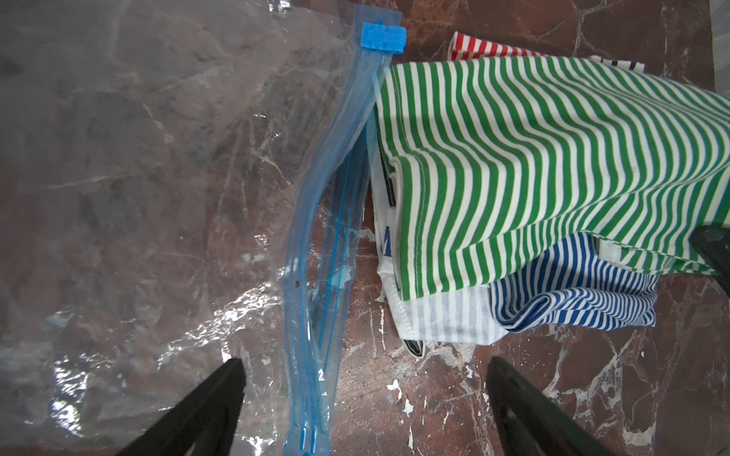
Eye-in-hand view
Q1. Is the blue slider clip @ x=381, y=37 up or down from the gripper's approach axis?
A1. up

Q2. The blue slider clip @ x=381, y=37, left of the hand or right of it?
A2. right

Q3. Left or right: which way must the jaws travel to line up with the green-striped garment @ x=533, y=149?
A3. right

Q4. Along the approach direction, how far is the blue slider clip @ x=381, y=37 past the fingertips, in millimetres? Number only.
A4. 146

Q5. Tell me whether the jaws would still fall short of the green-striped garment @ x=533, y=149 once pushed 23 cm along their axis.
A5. Nope

